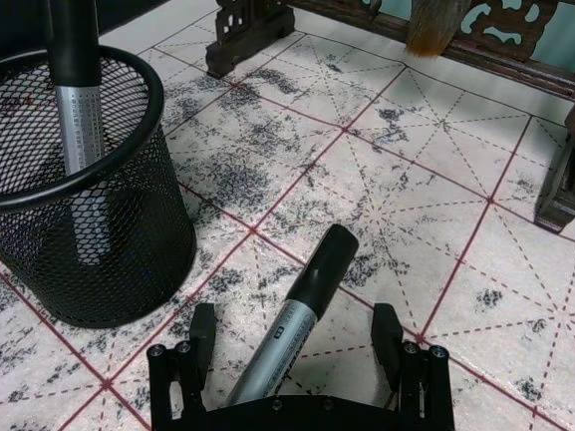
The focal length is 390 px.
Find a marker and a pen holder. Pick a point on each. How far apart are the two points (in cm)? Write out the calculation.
Marker: at (310, 295), depth ≈ 17.9 cm
Pen holder: at (20, 202), depth ≈ 11.1 cm
Gap across the image ≈ 9.9 cm
Depth gap = 17.9 - 11.1 = 6.8 cm
Distance = sqrt(gap across the image^2 + depth gap^2) = sqrt(9.9^2 + 6.8^2) = 12.0 cm
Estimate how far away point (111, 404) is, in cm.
16.4
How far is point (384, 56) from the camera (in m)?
0.33
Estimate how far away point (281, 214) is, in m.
0.23
